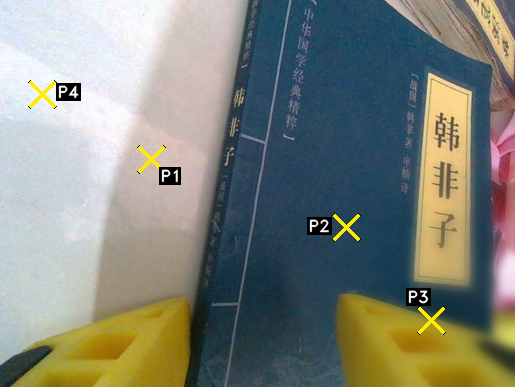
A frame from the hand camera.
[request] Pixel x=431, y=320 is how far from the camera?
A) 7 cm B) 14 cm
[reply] A
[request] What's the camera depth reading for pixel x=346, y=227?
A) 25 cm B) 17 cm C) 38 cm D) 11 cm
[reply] D
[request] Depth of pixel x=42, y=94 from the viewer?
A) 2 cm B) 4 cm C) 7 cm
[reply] C
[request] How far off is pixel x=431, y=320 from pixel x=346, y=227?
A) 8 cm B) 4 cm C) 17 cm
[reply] B
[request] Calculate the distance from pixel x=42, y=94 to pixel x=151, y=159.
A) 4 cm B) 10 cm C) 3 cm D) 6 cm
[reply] C
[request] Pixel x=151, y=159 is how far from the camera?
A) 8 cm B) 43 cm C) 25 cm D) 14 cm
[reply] A
